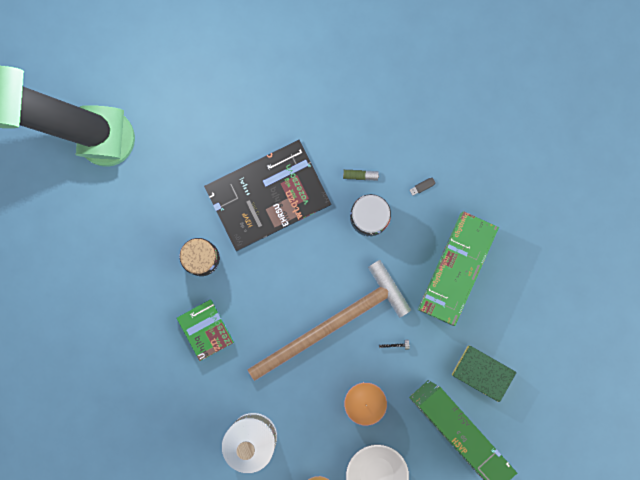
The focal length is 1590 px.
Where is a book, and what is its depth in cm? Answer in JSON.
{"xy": [267, 195], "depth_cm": 294.0}
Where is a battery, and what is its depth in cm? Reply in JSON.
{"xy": [360, 175], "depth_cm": 293.9}
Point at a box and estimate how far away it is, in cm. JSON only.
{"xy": [461, 433], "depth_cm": 263.6}
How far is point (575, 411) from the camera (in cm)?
293.6
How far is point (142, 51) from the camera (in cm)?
296.9
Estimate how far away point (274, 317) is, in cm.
294.5
